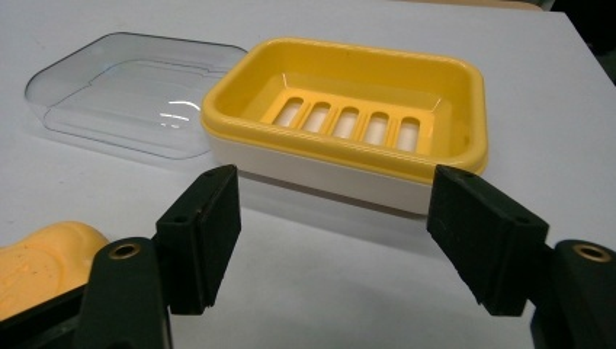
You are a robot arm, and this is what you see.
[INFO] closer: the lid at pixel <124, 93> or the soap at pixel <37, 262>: soap
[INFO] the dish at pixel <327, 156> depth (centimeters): 13
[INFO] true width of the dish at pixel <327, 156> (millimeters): 126
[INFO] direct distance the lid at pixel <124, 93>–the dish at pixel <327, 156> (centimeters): 18
